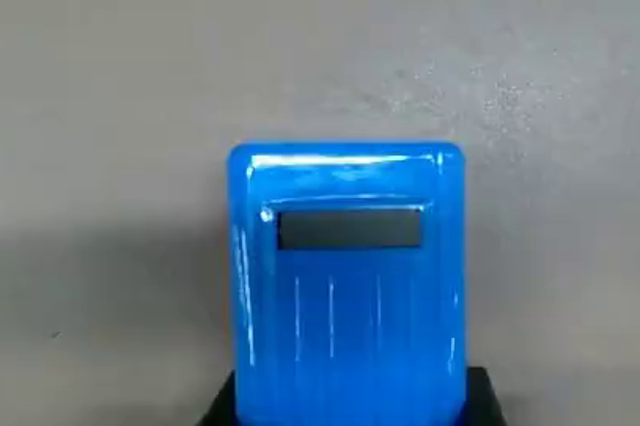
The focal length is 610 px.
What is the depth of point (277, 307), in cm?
12.3
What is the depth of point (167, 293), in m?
0.16
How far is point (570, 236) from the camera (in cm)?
16.5
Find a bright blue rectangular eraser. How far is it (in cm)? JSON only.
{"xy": [348, 230], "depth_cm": 12.3}
